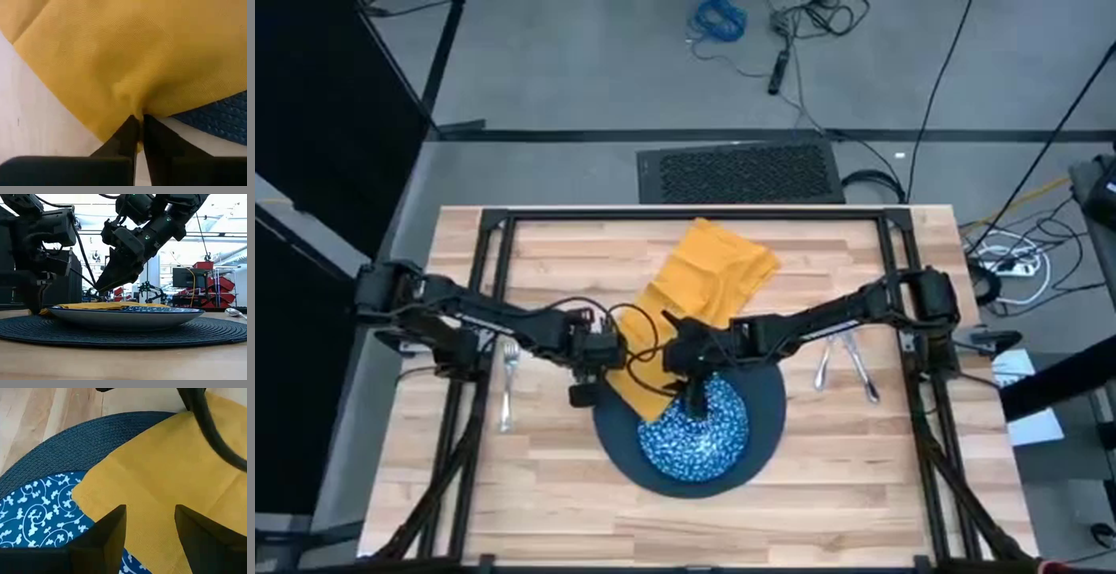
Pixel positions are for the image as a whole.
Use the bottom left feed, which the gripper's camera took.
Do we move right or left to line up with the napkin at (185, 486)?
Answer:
Right
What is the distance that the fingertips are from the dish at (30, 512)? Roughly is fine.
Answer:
13 cm
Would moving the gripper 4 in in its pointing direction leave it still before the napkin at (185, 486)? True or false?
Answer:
False
